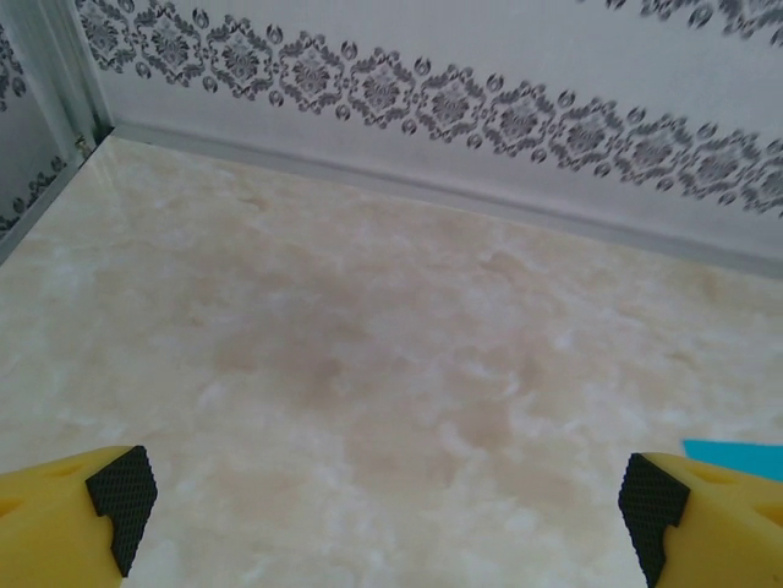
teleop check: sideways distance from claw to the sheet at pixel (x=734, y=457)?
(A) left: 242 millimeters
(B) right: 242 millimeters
(B)

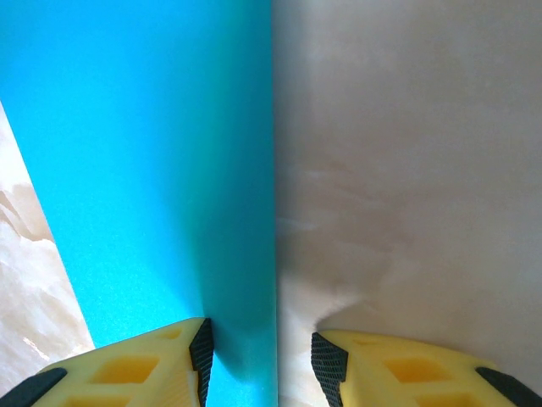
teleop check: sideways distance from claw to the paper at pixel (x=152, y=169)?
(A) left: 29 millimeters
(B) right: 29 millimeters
(A)

